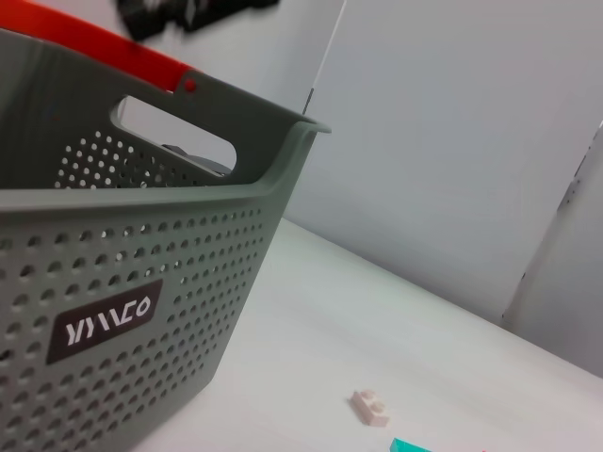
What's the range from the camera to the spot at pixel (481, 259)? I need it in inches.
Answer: Roughly 33 in from the viewpoint.
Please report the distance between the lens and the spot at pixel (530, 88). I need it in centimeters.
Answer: I'd say 79 cm.
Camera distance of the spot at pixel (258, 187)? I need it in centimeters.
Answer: Its depth is about 28 cm.
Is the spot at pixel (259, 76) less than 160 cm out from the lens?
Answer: yes
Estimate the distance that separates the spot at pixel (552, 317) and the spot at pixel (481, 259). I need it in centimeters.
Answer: About 13 cm.
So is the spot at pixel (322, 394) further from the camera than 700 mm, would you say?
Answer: no
